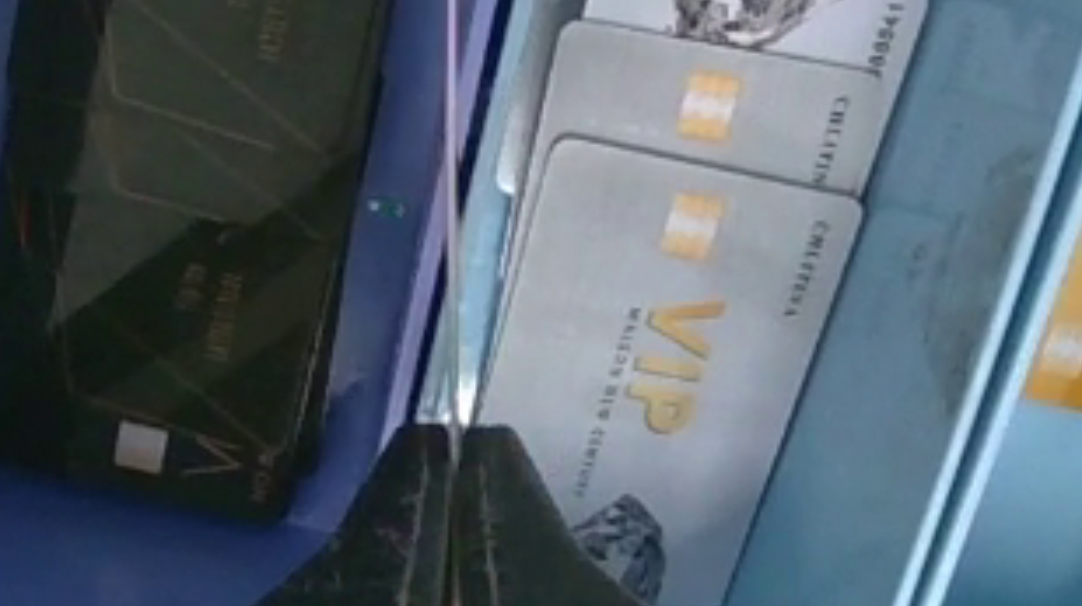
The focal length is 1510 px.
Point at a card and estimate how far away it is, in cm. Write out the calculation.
Pixel: (681, 257)
Opposite edges: (505, 319), (791, 415)
Size in pixels = √((791 - 505)² + (415 - 319)²) = 302 px
Real size ≈ 5.4 cm
Distance = focal length × real size / size in pixels = 1510 × 5.4 / 302 = 27.0 cm
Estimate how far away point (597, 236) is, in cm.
25.1
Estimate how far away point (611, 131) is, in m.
0.24
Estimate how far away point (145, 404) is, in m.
0.26
